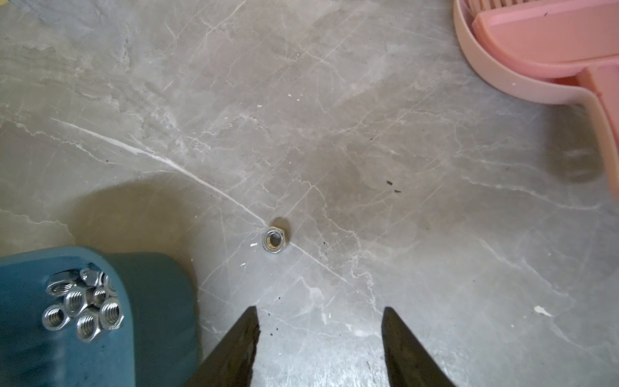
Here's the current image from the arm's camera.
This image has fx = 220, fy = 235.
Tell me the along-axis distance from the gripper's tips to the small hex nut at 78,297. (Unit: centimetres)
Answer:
The small hex nut at 78,297 is 7.2 centimetres ahead.
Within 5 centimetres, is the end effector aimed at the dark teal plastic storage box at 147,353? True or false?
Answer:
False
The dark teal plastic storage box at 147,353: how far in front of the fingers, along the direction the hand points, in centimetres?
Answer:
Roughly 1.3 centimetres.
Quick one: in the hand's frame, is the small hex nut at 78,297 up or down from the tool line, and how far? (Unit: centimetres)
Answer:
It's 7.7 centimetres down.
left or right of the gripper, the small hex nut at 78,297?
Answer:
Left.
